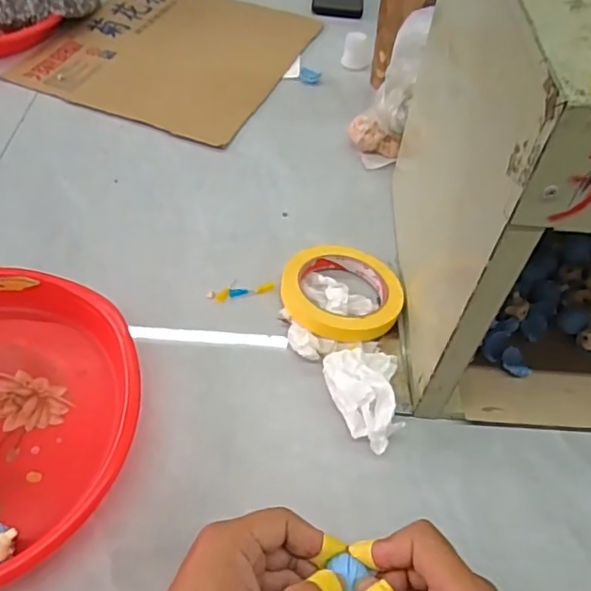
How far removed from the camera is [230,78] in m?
0.737

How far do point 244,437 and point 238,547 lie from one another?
0.124 meters

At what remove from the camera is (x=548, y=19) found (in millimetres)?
288

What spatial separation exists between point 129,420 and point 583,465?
34.1 cm

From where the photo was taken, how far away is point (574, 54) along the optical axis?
0.877 ft

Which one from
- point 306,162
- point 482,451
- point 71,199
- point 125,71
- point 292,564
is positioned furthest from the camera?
point 125,71

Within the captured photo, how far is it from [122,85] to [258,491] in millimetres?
530

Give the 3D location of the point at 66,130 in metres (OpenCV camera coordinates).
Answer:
(-0.259, -0.186, 0.649)

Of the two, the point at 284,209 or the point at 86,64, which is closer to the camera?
the point at 284,209

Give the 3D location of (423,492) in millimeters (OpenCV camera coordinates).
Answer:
(93, 143, 416)

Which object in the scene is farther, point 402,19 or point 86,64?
point 86,64

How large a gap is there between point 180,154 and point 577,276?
421 millimetres

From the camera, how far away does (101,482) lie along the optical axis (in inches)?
14.89

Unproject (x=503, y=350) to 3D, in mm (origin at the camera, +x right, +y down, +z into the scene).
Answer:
(171, 45, 475)

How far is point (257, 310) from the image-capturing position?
0.513 meters

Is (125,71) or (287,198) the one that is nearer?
(287,198)

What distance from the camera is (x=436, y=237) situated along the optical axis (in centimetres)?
58.1

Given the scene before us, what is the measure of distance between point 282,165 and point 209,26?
314 millimetres

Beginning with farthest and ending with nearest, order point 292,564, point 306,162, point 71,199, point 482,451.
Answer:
point 306,162
point 71,199
point 482,451
point 292,564

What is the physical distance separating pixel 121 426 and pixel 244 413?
9.4 cm

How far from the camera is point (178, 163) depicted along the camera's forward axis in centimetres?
62.5

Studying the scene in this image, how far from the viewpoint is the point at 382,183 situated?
63.2 cm

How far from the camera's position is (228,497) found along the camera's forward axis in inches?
16.06
